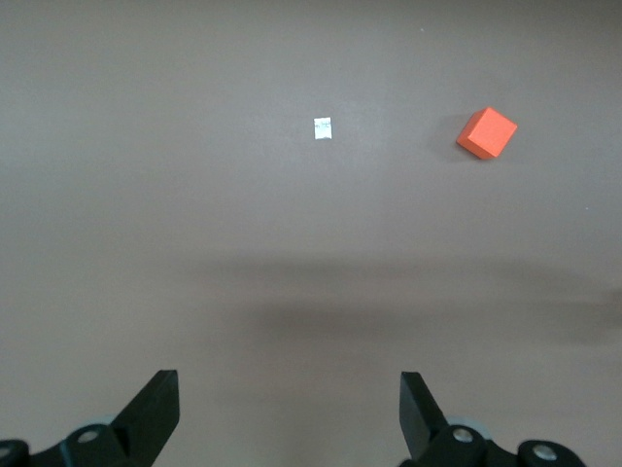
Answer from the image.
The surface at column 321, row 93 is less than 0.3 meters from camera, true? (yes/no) no
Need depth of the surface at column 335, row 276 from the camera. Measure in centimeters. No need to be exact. 59
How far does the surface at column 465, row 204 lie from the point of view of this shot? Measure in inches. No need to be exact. 22
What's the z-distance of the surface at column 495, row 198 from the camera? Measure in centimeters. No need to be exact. 56
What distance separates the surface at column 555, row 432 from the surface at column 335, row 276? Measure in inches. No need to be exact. 18
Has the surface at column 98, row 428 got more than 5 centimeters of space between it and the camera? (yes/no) yes
